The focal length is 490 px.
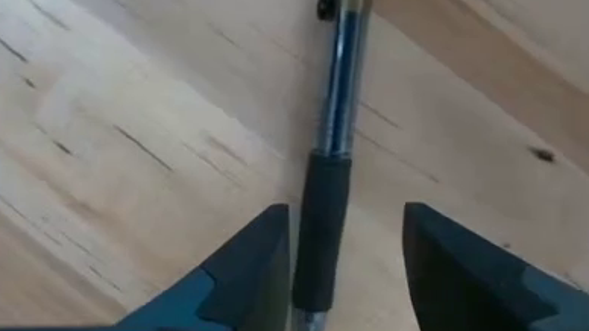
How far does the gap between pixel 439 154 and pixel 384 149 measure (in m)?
0.01

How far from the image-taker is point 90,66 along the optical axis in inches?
5.12

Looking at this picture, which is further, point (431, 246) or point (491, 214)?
point (491, 214)

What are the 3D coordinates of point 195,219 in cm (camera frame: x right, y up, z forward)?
(-2.6, -1.4, 13.3)

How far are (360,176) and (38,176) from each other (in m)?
0.09

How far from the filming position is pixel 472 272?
73 millimetres

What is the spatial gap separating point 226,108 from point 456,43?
0.06 metres

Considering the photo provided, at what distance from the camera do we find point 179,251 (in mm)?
134

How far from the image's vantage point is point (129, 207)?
0.13m

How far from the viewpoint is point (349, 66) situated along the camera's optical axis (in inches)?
4.86

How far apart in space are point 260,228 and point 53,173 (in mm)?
72

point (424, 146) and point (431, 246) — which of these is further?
point (424, 146)

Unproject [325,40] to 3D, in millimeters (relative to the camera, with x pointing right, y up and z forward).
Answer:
(8, 33, 128)

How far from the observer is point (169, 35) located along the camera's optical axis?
0.13 meters

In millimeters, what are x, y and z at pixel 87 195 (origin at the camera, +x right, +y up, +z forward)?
(-55, -8, 133)

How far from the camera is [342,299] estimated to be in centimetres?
13.4

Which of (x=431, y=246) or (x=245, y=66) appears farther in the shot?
(x=245, y=66)

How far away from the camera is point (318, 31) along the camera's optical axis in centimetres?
12.8

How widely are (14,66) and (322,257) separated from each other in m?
0.10

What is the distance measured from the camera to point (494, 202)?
131 mm

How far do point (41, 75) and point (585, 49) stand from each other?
0.14 m
